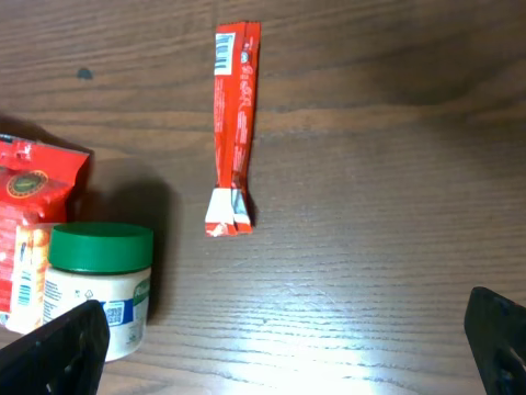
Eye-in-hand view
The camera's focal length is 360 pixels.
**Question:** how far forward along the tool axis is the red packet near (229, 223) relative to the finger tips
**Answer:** 0.145 meters

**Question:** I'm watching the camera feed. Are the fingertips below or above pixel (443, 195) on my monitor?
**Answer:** below

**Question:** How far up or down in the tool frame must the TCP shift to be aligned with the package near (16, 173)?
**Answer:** down 0.029 meters

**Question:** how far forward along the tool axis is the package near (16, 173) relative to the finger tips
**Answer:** 0.189 meters

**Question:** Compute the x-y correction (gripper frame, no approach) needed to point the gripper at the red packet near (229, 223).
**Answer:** left 0.035 meters, then down 0.049 meters

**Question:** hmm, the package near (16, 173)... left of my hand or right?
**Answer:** left

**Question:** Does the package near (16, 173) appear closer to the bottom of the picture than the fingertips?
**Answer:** no

